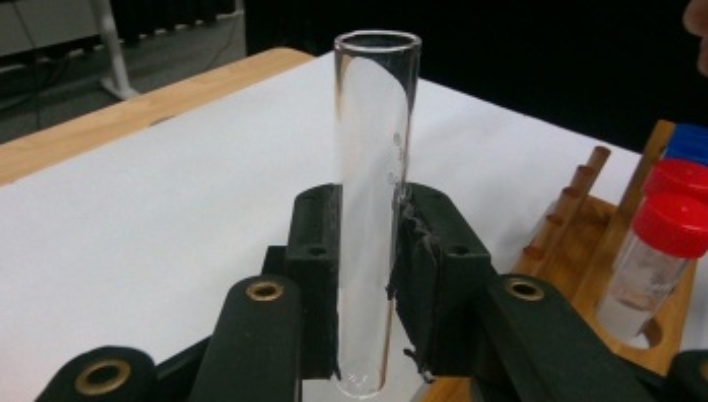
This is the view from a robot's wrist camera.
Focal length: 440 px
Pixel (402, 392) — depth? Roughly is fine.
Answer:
22 cm
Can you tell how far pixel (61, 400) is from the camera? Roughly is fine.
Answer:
5 cm
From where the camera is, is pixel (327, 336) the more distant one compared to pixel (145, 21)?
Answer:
no
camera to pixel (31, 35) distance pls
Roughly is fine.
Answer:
138 cm
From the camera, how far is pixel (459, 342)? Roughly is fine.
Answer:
8 cm
